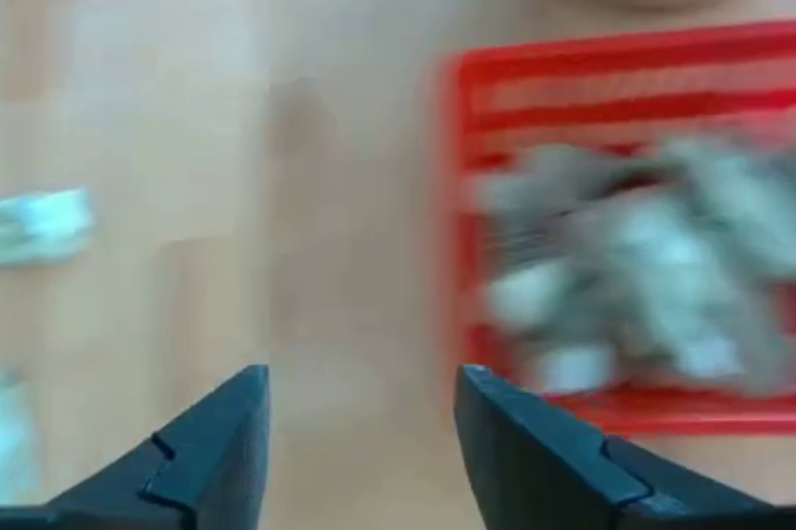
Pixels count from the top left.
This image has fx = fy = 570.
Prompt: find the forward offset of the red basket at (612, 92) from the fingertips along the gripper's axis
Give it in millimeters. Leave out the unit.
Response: 97

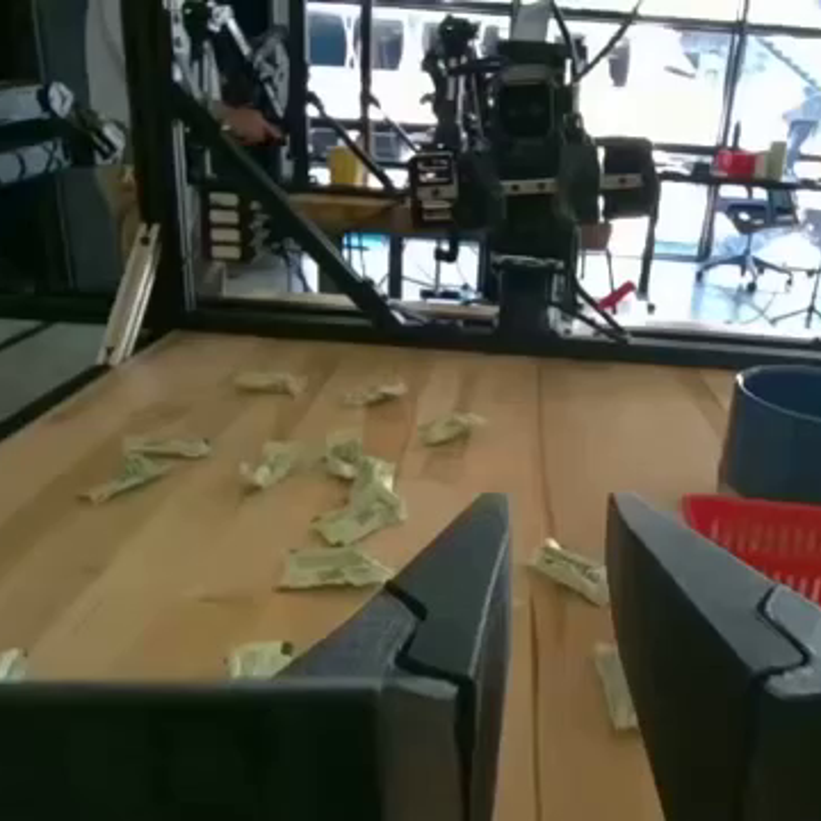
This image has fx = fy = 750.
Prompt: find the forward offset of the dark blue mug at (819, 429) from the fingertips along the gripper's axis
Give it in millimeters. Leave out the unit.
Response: 286

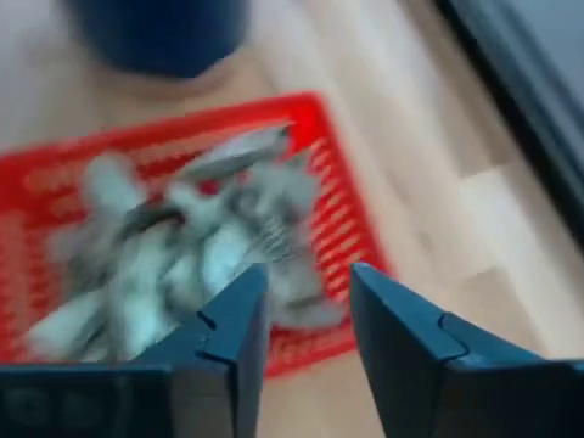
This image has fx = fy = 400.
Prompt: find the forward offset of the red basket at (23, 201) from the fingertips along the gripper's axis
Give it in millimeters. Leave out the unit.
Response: 70

